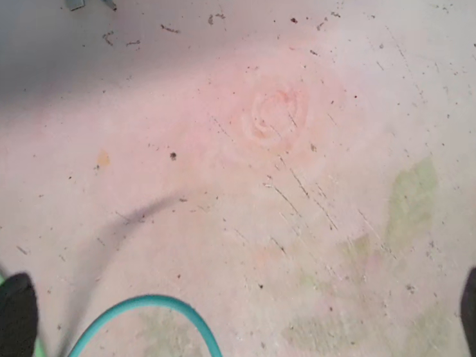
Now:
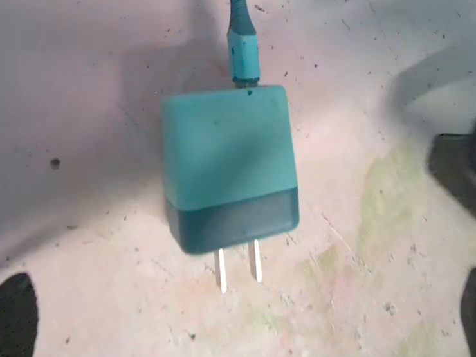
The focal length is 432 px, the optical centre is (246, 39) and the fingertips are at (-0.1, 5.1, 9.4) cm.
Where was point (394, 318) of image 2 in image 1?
[414, 296]
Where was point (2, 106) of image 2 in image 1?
[142, 115]
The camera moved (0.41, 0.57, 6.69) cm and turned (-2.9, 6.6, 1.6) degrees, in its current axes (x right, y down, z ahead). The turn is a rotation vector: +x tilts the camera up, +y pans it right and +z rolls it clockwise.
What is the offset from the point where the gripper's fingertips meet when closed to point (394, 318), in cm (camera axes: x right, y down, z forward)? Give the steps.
Same point in image 1: (414, 296)
Lens distortion: small
Without the rotation = (414, 296) rotated by (2.9, -6.6, -1.6) degrees = (362, 255)
Parallax in y = 255 − 318 = -63 px
Pixels from centre = 255 − 39 = 216 px
Depth = (focal length × move down − pixels from centre × move ahead) / parallax = (432 × 0.57 − 216 × 6.69) / (-63) = (246.24 − 1445.04) / (-63) = -1198.8 / (-63) = 19.0 cm
Right of the camera ≈ 6.6 cm
Down from the camera ≈ 11.4 cm
Offset = (right, down, depth) − fingertips = (6.6, 11.4, 19.0) − (-0.1, 5.1, 9.4) = (6.7, 6.3, 9.6) cm
Between the fingers? no
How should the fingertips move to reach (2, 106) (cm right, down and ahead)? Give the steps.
Same point in image 1: (142, 115)
Lens distortion: small
Without the rotation = (142, 115) rotated by (2.9, -6.6, -1.6) degrees = (91, 99)
Parallax in x = 91 − 2 = 89 px
Pixels from centre = 91 − 246 = -155 px
Depth = (focal length × move right − pixels from centre × move ahead) / parallax = (432 × 0.41 − (-155) × 6.69) / 89 = (177.12 − (-1036.95)) / 89 = 1214.07 / 89 = 13.6 cm
Right of the camera ≈ -7.6 cm
Down from the camera ≈ 1.9 cm
Offset = (right, down, depth) − fingertips = (-7.6, 1.9, 13.6) − (-0.1, 5.1, 9.4) = (-7.5, -3.2, 4.2) cm
Between the fingers? no
